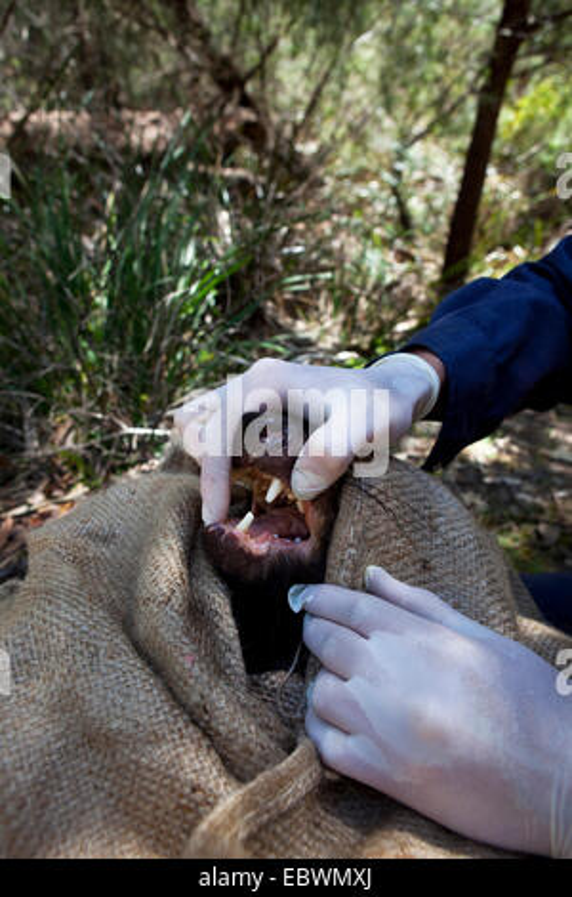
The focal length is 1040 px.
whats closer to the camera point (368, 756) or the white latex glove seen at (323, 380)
Closer: point (368, 756)
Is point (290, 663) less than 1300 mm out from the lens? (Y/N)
Y.
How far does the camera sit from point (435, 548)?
63.7 cm or so.
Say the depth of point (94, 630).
The camera is 57.4 cm from point (94, 630).
